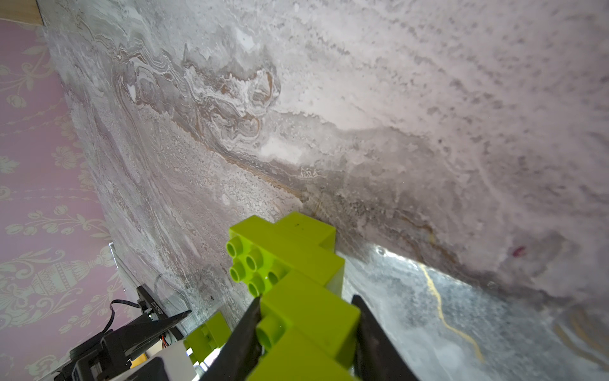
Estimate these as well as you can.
To center on the lego at column 208, row 337, the arm must translate left.
For alignment with the small square lime-green studded brick at column 267, row 249, the direction of travel is left.
The vertical component of the lego at column 208, row 337's offset from the gripper axis, in the wrist image, is 18 cm down.
Looking down the gripper's axis, the fingertips are behind the lego at column 208, row 337 by 9 cm.
The small square lime-green studded brick at column 267, row 249 lies at roughly 10 cm from the camera.
